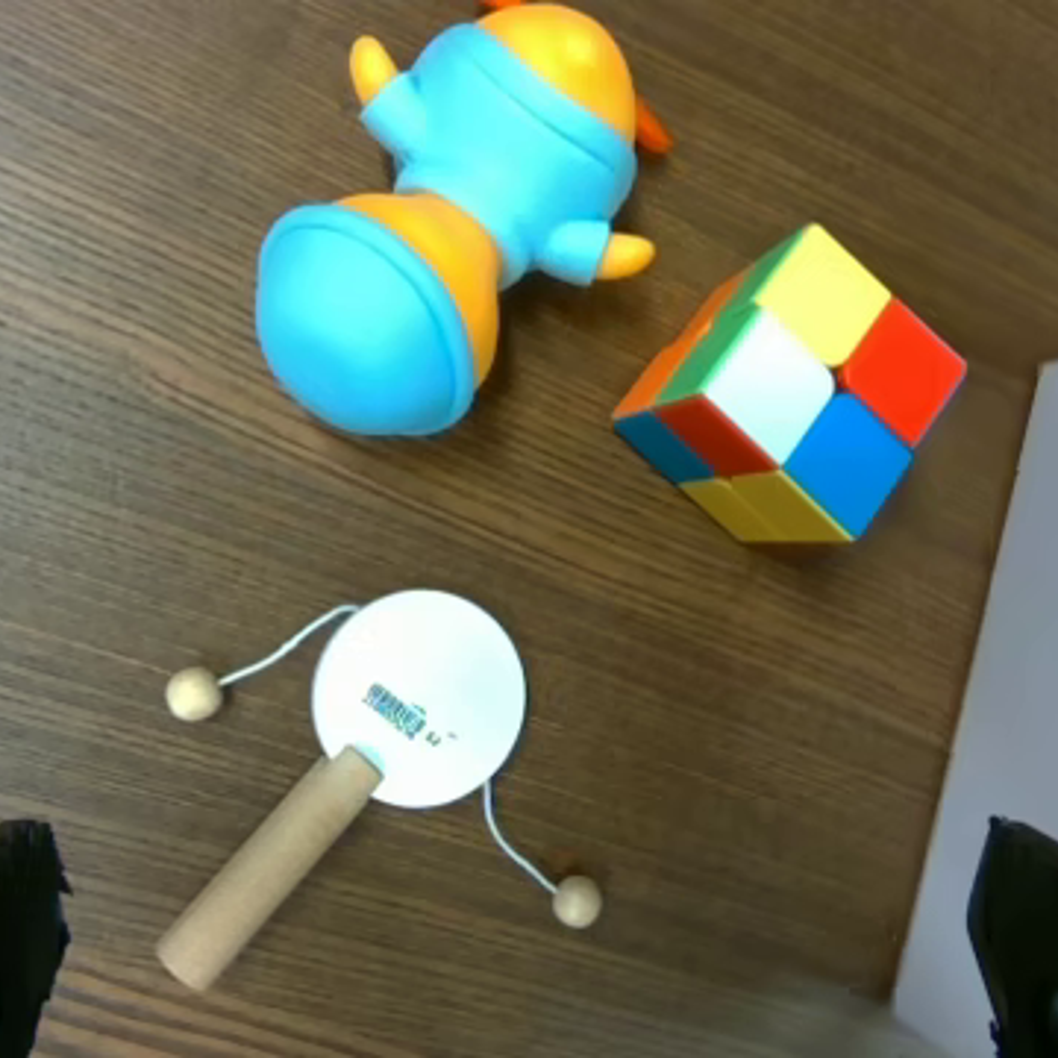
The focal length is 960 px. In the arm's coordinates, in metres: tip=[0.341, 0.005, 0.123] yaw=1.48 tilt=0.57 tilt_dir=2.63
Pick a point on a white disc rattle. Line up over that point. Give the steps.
White disc rattle: at (404, 721)
Where the gripper would land: (375, 711)
Offset right in the image ≈ 0.006 m
Offset up in the image ≈ -0.002 m
Image right, in the arm's axes = (cos(yaw), sin(yaw)) = (cos(1.48), sin(1.48)) = (0.091, 0.996)
Image up, in the arm's axes = (-sin(yaw), cos(yaw)) = (-0.996, 0.091)
Move = offset right × image right + offset up × image up = 0.006 × (0.091, 0.996) + (-0.002) × (-0.996, 0.091) = (0.003, 0.006) m
Goal = tip + move = (0.341, 0.005) + (0.003, 0.006) = (0.344, 0.011) m
Length of the move = √(0.003² + 0.006²) = 0.007 m
Lined up before moving (within 0.02 m)? 0.007 < 0.02, so yes
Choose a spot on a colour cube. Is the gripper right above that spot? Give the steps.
Colour cube: at (792, 389)
Where the gripper would land: (375, 711)
Offset right in the image ≈ 0.082 m
Offset up in the image ≈ 0.070 m
Image right, in the arm's axes = (cos(yaw), sin(yaw)) = (cos(1.48), sin(1.48)) = (0.091, 0.996)
Image up, in the arm's axes = (-sin(yaw), cos(yaw)) = (-0.996, 0.091)
Move = offset right × image right + offset up × image up = 0.082 × (0.091, 0.996) + 0.070 × (-0.996, 0.091) = (-0.062, 0.088) m
Goal = tip + move = (0.341, 0.005) + (-0.062, 0.088) = (0.279, 0.093) m
Length of the move = √((-0.062)² + 0.088²) = 0.108 m
Lined up (within 0.02 m)? 0.108 ≥ 0.02, so no
